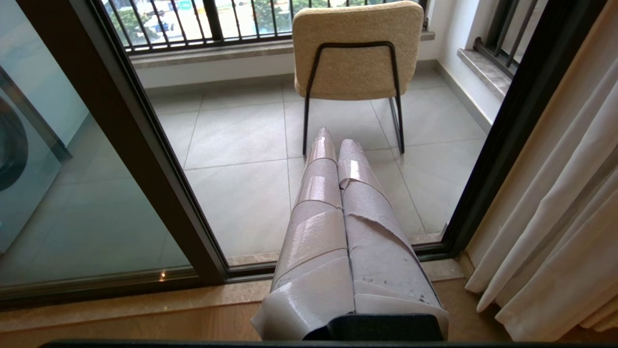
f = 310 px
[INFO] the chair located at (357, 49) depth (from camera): 130 cm
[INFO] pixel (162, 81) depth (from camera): 219 cm
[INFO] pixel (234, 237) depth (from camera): 142 cm
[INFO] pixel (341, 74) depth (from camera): 141 cm
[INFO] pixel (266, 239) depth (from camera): 140 cm
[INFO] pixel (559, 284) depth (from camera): 72 cm
